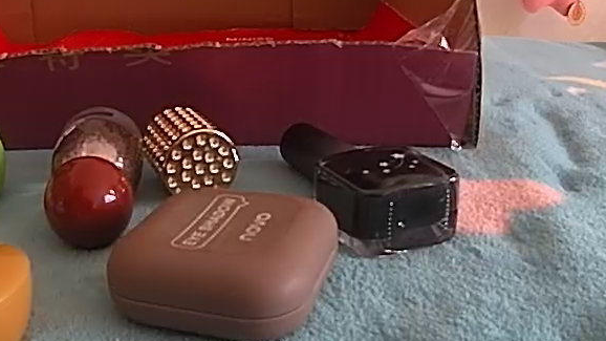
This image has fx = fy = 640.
| the gold studded cylinder or the brown case near column 221, row 264 in front | the brown case |
| estimated 3D distance, the brown case near column 221, row 264 to the gold studded cylinder near column 192, row 155 | 74mm |
| the brown case near column 221, row 264 width estimate | 48mm |
